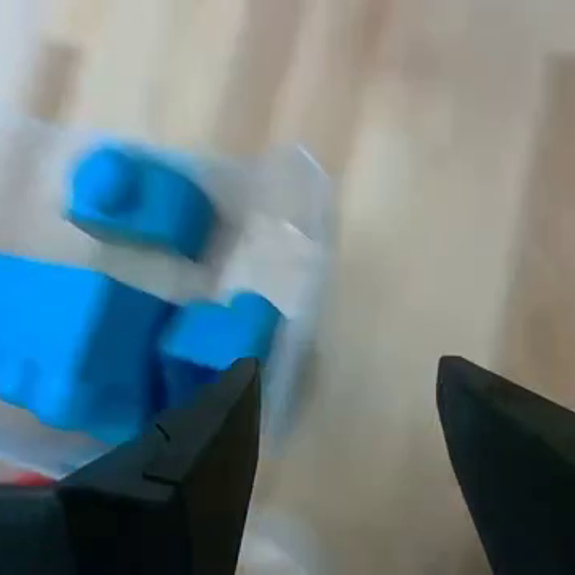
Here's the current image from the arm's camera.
If y counts upward from the bottom of the image, does max(y of the long blue block seen at (48, 329), y of the small one-stud blue block seen at (138, 205)) equal the y of the long blue block seen at (48, 329)? No
From the camera's view, the space between the small one-stud blue block seen at (138, 205) and the long blue block seen at (48, 329) lies on which side of the small one-stud blue block seen at (138, 205), right or left? Left
Suppose the small one-stud blue block seen at (138, 205) is centered in the frame; which way should the camera turn to center the long blue block seen at (48, 329) instead, left or right? Left
